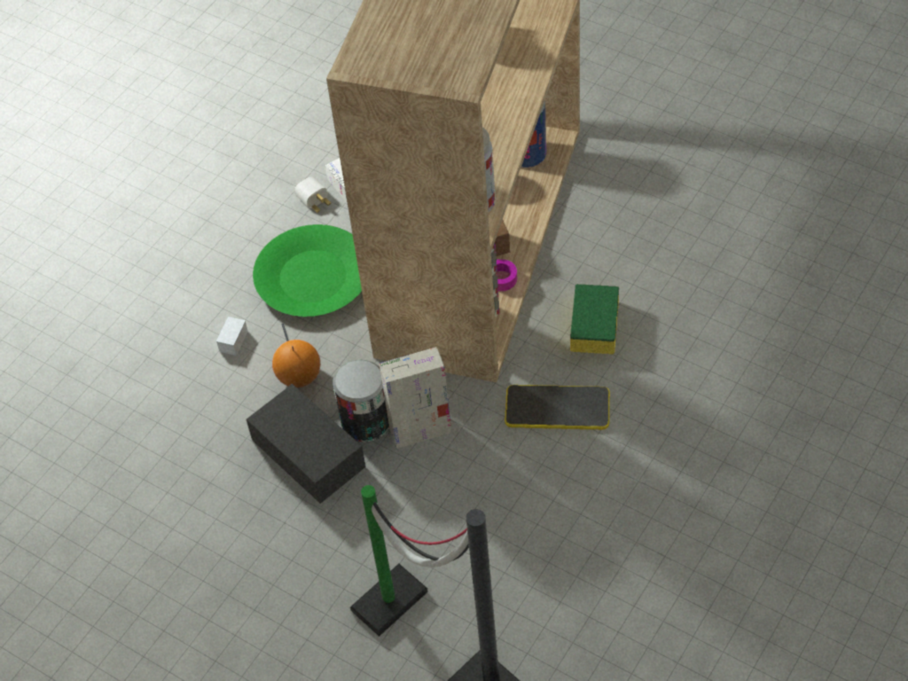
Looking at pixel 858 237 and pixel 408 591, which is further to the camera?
pixel 858 237

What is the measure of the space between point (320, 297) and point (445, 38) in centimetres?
62.5

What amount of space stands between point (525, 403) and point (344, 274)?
38.1cm

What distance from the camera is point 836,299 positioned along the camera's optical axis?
2.507 m

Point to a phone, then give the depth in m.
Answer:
[557, 407], 2.409 m

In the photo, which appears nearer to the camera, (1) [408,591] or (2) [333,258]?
(1) [408,591]

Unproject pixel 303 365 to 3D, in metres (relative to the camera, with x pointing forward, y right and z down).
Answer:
(2.422, -0.220, 0.037)

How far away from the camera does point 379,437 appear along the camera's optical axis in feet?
7.871

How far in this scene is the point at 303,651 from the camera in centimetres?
220.8

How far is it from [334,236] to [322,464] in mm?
457

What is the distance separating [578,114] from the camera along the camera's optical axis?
2.705m

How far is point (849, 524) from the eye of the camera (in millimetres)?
2273

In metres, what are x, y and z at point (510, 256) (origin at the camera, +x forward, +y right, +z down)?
(2.580, 0.088, -0.131)

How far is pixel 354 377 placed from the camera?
92.05 inches

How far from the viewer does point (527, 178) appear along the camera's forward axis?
2.676 metres

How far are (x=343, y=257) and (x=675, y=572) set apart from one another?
2.446 feet

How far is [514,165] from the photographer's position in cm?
230.9
